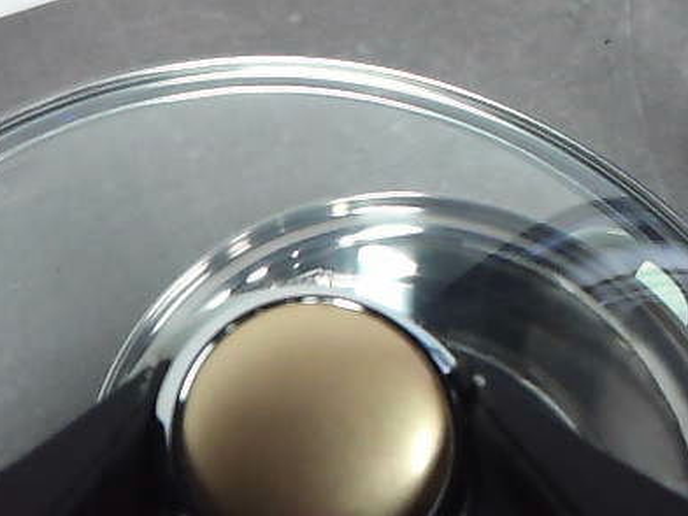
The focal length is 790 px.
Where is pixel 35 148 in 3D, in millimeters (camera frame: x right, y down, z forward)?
(-73, -26, 186)

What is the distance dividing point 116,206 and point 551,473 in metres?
0.376

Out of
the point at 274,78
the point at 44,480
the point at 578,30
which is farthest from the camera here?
the point at 578,30

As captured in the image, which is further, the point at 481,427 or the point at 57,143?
the point at 57,143

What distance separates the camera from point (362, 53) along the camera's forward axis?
657 mm

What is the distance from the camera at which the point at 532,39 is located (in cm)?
67.0

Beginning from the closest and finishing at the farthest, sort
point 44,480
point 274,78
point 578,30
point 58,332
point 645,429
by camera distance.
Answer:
point 44,480
point 645,429
point 274,78
point 58,332
point 578,30

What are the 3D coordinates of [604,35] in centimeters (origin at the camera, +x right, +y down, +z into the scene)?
(21.8, -18.7, 67.2)

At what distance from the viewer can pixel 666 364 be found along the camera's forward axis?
175mm

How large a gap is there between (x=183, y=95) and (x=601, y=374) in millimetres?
116

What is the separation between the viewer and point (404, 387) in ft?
0.350

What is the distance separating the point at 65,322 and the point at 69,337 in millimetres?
11

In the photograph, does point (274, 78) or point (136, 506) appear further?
point (274, 78)

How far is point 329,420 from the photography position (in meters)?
0.104

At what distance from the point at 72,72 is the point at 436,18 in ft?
1.020

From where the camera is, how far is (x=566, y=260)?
182 mm

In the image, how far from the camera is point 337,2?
70.2 cm

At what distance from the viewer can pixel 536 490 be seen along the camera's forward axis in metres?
0.092

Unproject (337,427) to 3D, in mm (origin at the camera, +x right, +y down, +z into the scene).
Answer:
(-1, 22, 104)

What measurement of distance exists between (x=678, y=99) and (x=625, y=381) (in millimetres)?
510

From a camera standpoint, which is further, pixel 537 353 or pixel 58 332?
pixel 58 332

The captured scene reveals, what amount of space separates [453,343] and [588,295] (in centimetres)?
3.2

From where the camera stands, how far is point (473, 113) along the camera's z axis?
0.195m
